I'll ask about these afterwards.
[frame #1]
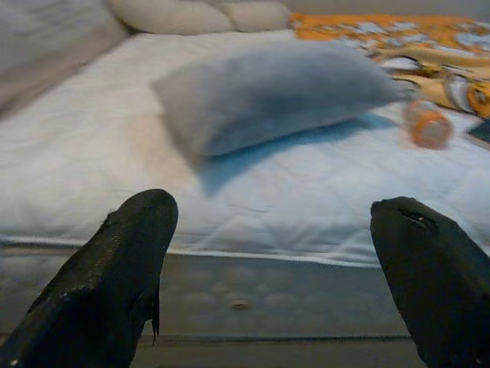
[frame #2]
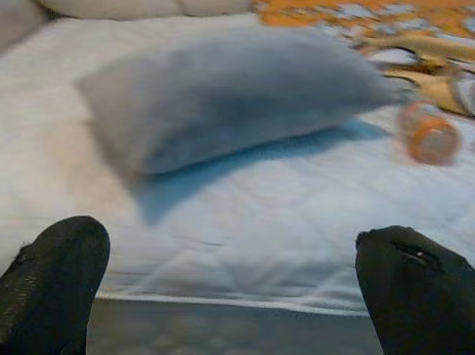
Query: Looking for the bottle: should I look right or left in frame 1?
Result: right
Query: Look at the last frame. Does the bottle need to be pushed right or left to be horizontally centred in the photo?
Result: left
